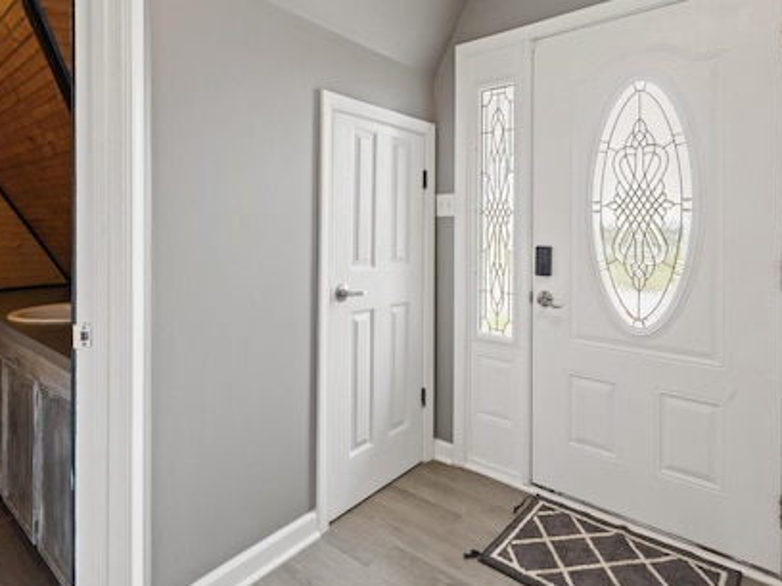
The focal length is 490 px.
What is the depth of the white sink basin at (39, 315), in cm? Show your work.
Edges: (6, 316), (72, 313)
Real span ≈ 30.2 cm
Span in the image = √((72 − 6)² + (316 − 313)²) = 66 px
Distance from the camera = focal length × real span ÷ span in the image = 490 × 30.2 ÷ 66 = 224.2 cm
